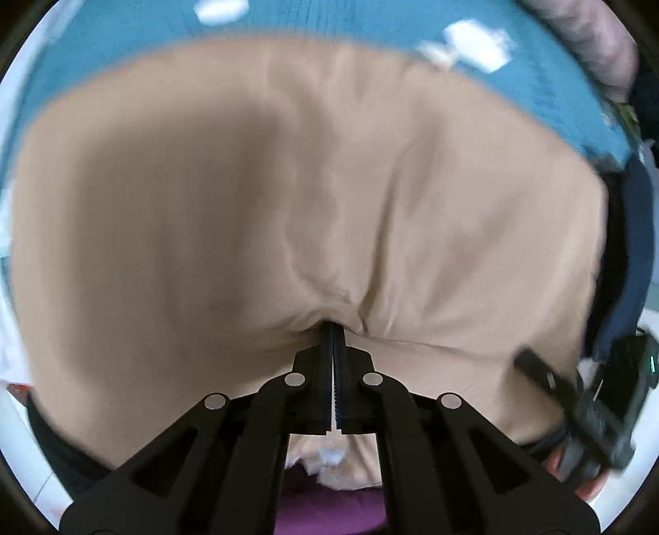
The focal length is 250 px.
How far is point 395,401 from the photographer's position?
0.06 m

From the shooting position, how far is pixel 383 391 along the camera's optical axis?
0.228ft

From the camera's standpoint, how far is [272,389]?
71 mm

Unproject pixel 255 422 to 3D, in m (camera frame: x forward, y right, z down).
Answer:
(0.056, -0.019, 0.041)

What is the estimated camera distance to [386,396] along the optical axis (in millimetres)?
67

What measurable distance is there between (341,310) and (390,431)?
0.272ft

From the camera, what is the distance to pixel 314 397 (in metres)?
0.07

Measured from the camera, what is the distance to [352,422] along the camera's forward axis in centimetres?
6.5

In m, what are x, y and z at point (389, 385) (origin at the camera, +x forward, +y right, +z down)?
(0.072, 0.019, 0.037)

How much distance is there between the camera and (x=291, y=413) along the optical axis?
0.219ft

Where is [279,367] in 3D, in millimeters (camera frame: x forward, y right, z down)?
(133, -28, 56)

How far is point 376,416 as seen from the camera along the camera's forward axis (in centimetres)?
6.5

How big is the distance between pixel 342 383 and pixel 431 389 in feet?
0.35

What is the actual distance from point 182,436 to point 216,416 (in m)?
0.01

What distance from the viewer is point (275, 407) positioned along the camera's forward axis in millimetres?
63
